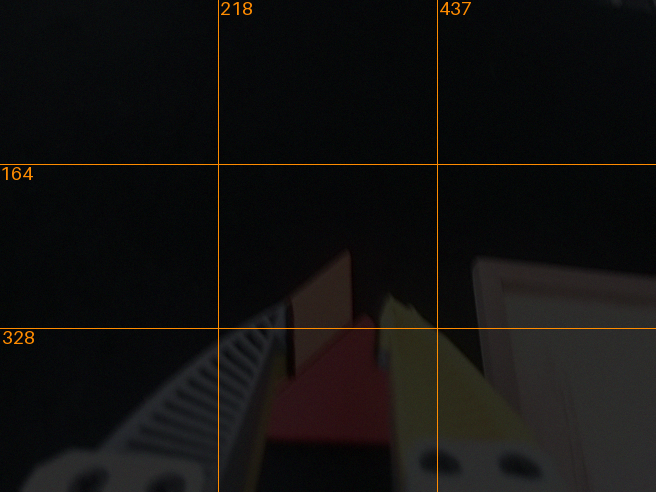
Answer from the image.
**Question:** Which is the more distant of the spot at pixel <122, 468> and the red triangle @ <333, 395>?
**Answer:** The red triangle @ <333, 395>.

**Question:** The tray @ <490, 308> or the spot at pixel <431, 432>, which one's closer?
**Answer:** The spot at pixel <431, 432>.

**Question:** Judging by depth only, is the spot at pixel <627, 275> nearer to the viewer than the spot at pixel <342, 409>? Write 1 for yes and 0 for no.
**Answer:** 0

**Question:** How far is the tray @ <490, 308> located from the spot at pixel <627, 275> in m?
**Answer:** 0.075 m.

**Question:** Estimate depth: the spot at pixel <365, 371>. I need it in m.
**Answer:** 0.183 m.

